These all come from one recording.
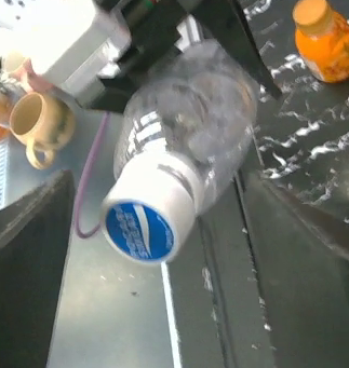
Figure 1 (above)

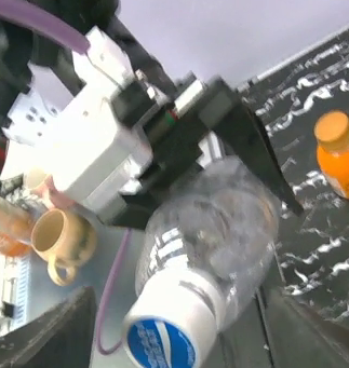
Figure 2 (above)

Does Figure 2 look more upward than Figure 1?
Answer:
yes
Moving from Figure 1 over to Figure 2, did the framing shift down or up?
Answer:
up
